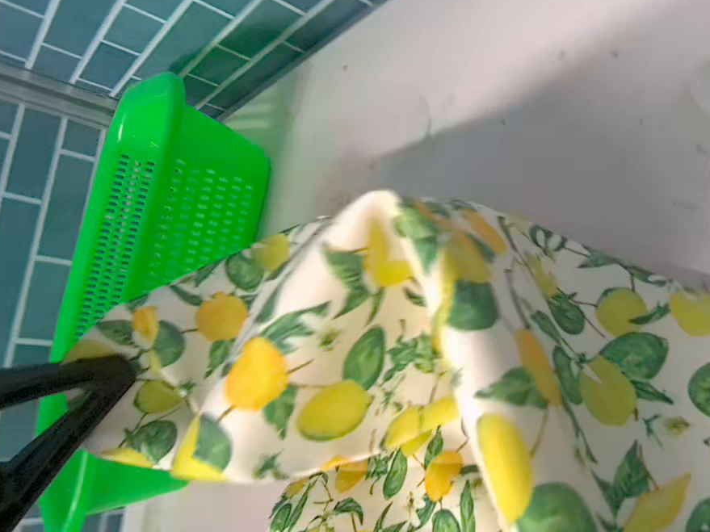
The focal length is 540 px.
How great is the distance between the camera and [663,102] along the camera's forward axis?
0.208 metres

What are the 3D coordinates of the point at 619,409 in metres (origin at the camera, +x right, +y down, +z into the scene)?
(0.086, 0.045, 0.165)

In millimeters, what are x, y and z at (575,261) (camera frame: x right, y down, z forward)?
(91, -1, 211)

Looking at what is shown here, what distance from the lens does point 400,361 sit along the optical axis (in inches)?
8.52

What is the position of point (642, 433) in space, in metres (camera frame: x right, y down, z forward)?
(0.091, 0.051, 0.159)

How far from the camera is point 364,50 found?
44.9 cm

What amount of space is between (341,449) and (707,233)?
16.3cm

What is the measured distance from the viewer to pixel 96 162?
2.705ft

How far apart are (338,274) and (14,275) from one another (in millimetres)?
688

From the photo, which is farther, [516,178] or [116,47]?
[116,47]

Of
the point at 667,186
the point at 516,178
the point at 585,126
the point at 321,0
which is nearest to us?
the point at 667,186

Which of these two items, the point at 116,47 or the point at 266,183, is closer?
the point at 266,183

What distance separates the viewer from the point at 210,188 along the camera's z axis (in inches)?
20.40

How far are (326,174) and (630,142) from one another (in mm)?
282

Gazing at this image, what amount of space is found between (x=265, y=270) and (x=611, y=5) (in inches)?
8.24

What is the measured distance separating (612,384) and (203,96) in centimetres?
68.8

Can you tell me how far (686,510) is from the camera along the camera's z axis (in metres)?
0.142

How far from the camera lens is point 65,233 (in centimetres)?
80.3

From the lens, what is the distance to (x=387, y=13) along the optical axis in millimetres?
428

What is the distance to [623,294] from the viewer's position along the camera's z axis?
0.628 ft

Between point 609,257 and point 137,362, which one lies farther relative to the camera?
point 137,362

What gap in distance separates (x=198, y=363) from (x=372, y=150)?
194 millimetres

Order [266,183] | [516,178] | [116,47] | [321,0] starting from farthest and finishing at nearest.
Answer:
1. [116,47]
2. [266,183]
3. [321,0]
4. [516,178]
